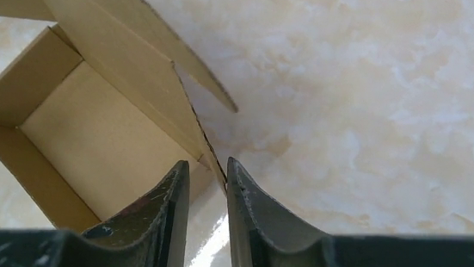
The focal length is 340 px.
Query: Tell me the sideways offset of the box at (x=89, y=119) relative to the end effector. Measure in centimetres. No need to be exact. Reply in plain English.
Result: To be in line with the box at (x=89, y=119), the fingertips should slide 11 cm left.
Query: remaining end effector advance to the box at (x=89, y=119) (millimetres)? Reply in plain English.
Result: Looking down the gripper's axis, the fingertips are behind the box at (x=89, y=119) by 118 mm.
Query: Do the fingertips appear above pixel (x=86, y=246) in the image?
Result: Yes.
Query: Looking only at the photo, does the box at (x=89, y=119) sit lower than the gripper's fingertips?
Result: No.
